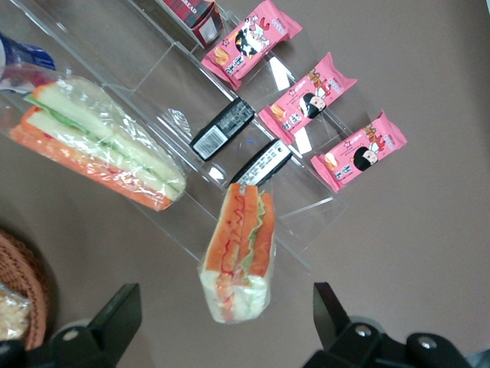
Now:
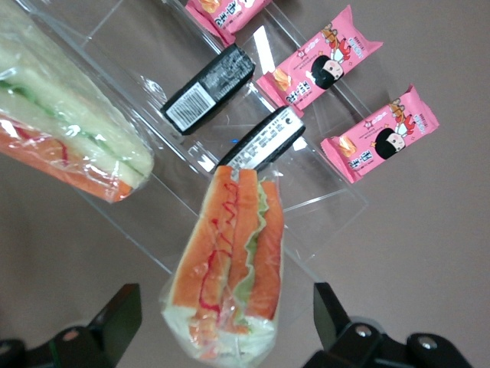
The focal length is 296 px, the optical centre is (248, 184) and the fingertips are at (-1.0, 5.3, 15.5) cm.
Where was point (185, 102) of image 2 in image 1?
[206, 139]
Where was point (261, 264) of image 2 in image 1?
[258, 247]
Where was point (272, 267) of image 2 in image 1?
[265, 249]
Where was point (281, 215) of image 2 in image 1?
[273, 217]
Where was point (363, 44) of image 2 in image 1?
[340, 82]
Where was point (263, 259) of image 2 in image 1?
[259, 245]
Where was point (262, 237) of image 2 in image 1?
[259, 231]
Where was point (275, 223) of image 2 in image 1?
[268, 222]
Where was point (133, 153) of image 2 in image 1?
[173, 178]
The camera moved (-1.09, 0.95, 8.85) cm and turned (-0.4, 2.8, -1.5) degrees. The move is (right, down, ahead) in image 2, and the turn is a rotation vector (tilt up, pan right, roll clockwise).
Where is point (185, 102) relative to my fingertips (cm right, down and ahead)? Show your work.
Same point in image 1: (206, 139)
Lens distortion: small
With the camera's turn undone = (206, 139) rotated by (0.4, -2.8, 1.5) degrees = (192, 135)
Parallax in y = 135 - 102 = 33 px
Pixels from centre = 135 - 184 = -49 px
Depth = (focal length * move down - pixels from centre * move ahead) / parallax = (296 * 0.95 - (-49) * 8.85) / 33 = (281.2 - (-433.65)) / 33 = 714.85 / 33 = 21.7 cm
Right of the camera = (x - centre x) * depth / focal length = (185 - 248) * 21.7 / 296 = -4.6 cm
Down from the camera = (y - centre y) * depth / focal length = (102 - 184) * 21.7 / 296 = -6.0 cm
From the fingertips = (right, down, depth) - fingertips = (-4.6, -6.0, 21.7) - (-1.0, 5.3, 15.5) = (-3.6, -11.3, 6.2) cm
Between the fingers? no
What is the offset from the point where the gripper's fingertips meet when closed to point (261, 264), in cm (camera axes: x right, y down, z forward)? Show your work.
Same point in image 1: (258, 247)
Lens distortion: small
With the camera's turn undone = (258, 247) rotated by (0.4, -2.8, 1.5) degrees = (242, 245)
Parallax in x = 242 - 261 = -19 px
Pixels from centre = 242 - 248 = -6 px
Depth = (focal length * move right - pixels from centre * move ahead) / parallax = (296 * (-1.09) - (-6) * 8.85) / (-19) = (-322.64 - (-53.1)) / (-19) = -269.54 / (-19) = 14.2 cm
Right of the camera = (x - centre x) * depth / focal length = (261 - 248) * 14.2 / 296 = 0.6 cm
Down from the camera = (y - centre y) * depth / focal length = (264 - 184) * 14.2 / 296 = 3.8 cm
From the fingertips = (right, down, depth) - fingertips = (0.6, 3.8, 14.2) - (-1.0, 5.3, 15.5) = (1.6, -1.5, -1.3) cm
Between the fingers? maybe
